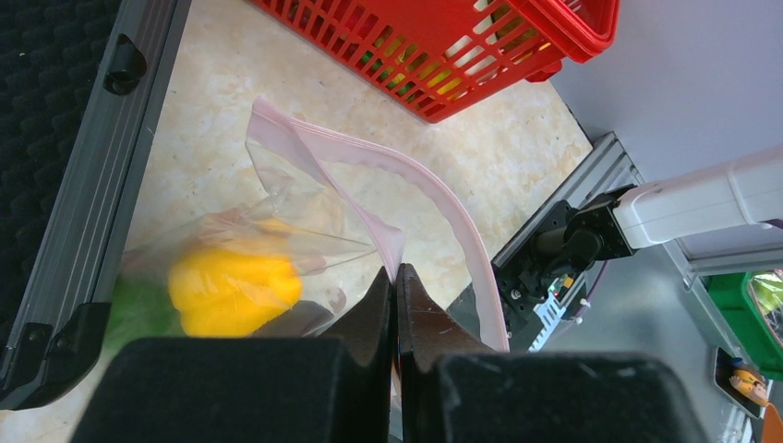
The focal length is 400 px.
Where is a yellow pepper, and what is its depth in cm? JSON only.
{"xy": [232, 288], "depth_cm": 26.8}
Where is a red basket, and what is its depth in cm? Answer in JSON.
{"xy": [441, 51], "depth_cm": 38.1}
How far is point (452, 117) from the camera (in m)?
0.553
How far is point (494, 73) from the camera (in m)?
0.406
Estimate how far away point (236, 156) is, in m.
0.404
